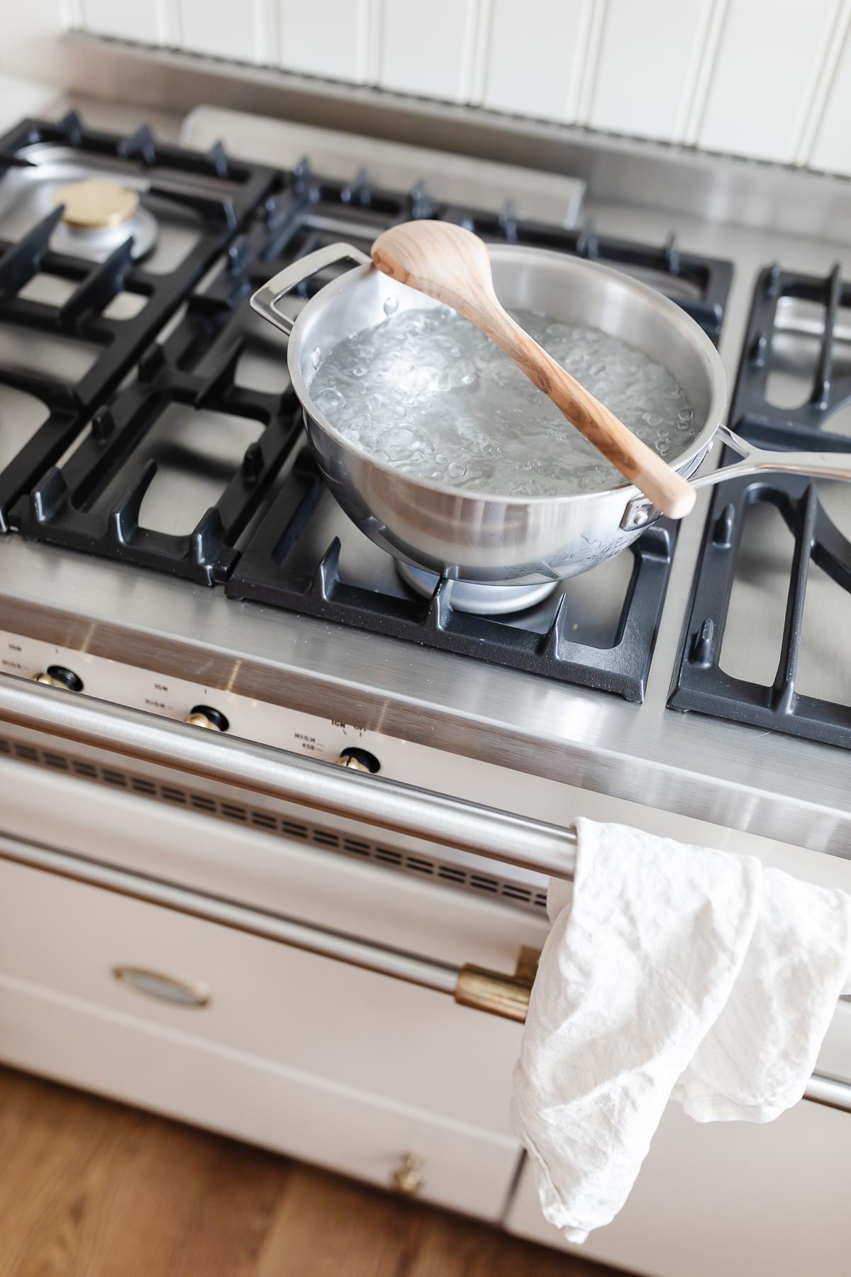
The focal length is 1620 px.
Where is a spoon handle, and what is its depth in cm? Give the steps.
Position in the image: (588, 415)
Opposite edges: (479, 306), (688, 512)
Size in the image = √((688 − 479)² + (512 − 306)²) = 293 px
Real size ≈ 16.5 cm
Distance from the camera = focal length × real size / size in the image = 1620 × 16.5 / 293 = 91.2 cm
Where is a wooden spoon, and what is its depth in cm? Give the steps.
Position in the image: (477, 303)
Opposite edges: (393, 226), (689, 510)
Size in the image = √((689 − 393)² + (510 − 226)²) = 410 px
Real size ≈ 24.8 cm
Distance from the camera = focal length × real size / size in the image = 1620 × 24.8 / 410 = 98.0 cm
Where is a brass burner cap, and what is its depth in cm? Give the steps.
Position in the image: (96, 204)
Opposite edges: (54, 204), (138, 204)
Size in the image = 138 − 54 = 84 px
Real size ≈ 6.6 cm
Distance from the camera = focal length × real size / size in the image = 1620 × 6.6 / 84 = 127.3 cm
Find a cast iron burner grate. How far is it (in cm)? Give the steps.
Position in the image: (303, 491)
Opposite edges: (364, 174), (513, 668)
Size in the image = √((513 − 364)² + (668 − 174)²) = 516 px
Real size ≈ 32.6 cm
Distance from the camera = focal length × real size / size in the image = 1620 × 32.6 / 516 = 102.3 cm
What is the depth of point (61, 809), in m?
1.13
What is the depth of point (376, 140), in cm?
141.8
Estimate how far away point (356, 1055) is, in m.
1.25
